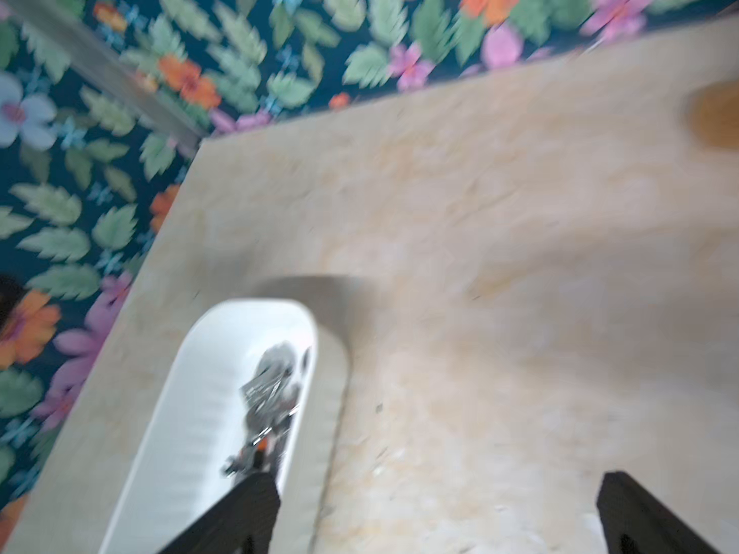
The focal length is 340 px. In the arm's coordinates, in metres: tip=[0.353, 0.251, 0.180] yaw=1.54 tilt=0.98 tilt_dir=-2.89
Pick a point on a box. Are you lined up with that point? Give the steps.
Box: at (178, 411)
Spot straight below the gripper: (511, 489)
Gap right in the image ≈ -0.294 m
Gap up in the image ≈ 0.057 m
Image right, in the arm's axes = (cos(yaw), sin(yaw)) = (cos(1.54), sin(1.54)) = (0.031, 1.000)
Image up, in the arm's axes = (-sin(yaw), cos(yaw)) = (-1.000, 0.031)
Move = gap right · image right + gap up · image up = -0.294 · (0.031, 1.000) + 0.057 · (-1.000, 0.031) = (-0.066, -0.292) m
Target = tip + move = (0.353, 0.251) + (-0.066, -0.292) = (0.287, -0.041) m
Distance to move = √((-0.066)² + (-0.292)²) = 0.299 m
Lined up (within 0.02 m)? 0.299 ≥ 0.02, so no
